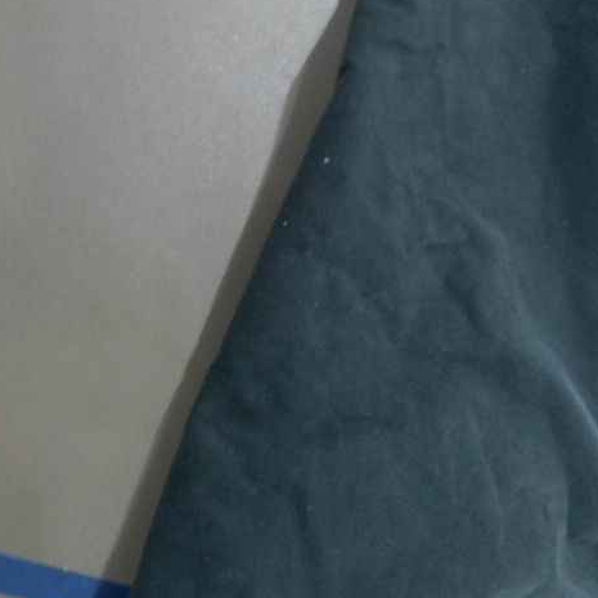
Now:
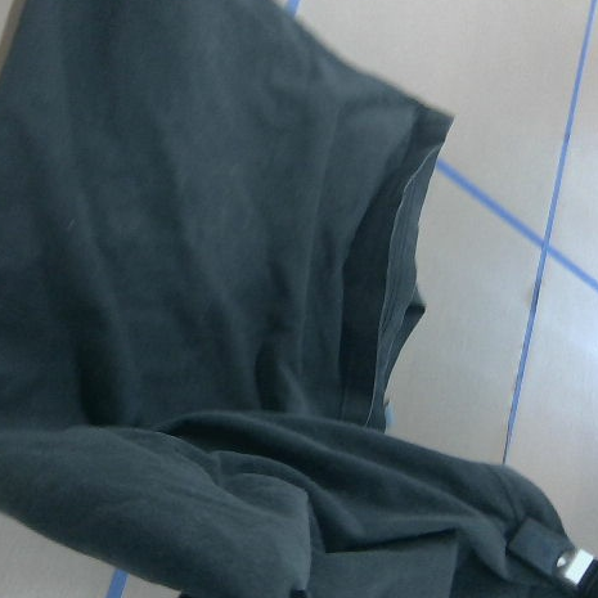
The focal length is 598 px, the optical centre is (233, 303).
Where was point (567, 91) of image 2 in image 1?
out of view
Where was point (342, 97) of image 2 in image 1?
out of view
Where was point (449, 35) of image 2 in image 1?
out of view
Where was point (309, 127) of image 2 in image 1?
out of view
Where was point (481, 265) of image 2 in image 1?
out of view
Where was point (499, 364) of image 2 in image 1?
out of view
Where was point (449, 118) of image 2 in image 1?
out of view
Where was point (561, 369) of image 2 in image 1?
out of view
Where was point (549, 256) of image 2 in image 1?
out of view
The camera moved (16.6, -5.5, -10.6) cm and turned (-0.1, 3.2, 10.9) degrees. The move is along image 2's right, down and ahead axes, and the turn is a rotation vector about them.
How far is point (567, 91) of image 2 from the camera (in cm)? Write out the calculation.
Same point in image 1: out of view, so can't triangulate
Estimated depth ≈ 66.3 cm
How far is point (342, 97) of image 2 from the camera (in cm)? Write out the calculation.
Same point in image 1: out of view, so can't triangulate
Estimated depth ≈ 44.0 cm
